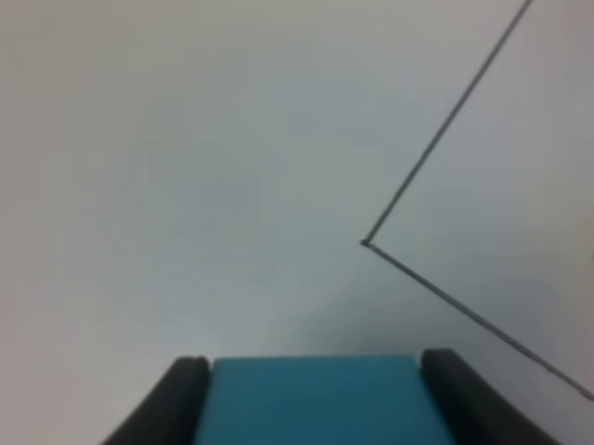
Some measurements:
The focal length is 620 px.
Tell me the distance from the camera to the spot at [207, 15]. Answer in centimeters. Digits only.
32.0

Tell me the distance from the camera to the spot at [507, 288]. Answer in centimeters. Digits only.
27.6

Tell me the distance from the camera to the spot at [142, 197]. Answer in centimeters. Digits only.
29.4

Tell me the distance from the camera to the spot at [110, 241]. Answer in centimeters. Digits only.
28.9

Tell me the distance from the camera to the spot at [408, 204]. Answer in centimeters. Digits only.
28.6

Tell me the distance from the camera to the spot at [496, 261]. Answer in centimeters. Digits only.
27.9

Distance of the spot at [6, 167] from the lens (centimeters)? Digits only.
30.4

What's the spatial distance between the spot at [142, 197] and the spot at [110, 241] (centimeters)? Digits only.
2.6

